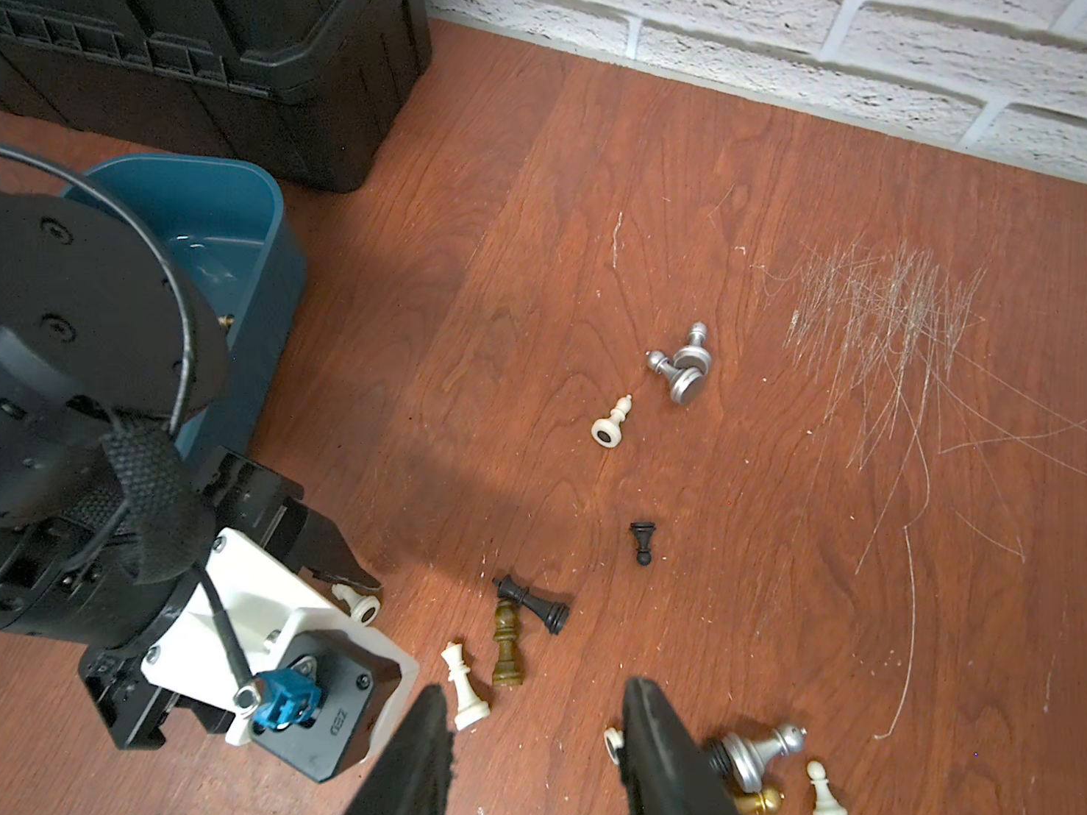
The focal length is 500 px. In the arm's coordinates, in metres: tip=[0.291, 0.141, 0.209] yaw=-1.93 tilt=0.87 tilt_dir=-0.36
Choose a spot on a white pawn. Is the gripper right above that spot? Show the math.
White pawn: pixel (824, 796)
Going straight down, the gripper lands at: (547, 678)
Gap right in the image: about 0.139 m
Gap up in the image: about -0.049 m
Image right, in the arm's axes = (cos(yaw), sin(yaw)) = (cos(-1.93), sin(-1.93)) = (-0.352, -0.936)
Image up, in the arm's axes = (-sin(yaw), cos(yaw)) = (0.936, -0.352)
Move = gap right * image right + gap up * image up = 0.139 * (-0.352, -0.936) + (-0.049) * (0.936, -0.352) = (-0.095, -0.113) m
Target = tip + move = (0.291, 0.141) + (-0.095, -0.113) = (0.196, 0.028) m
Distance to move = sqrt((-0.095)^2 + (-0.113)^2) = 0.148 m
Lined up (within 0.02 m)? 0.148 >= 0.02, so no
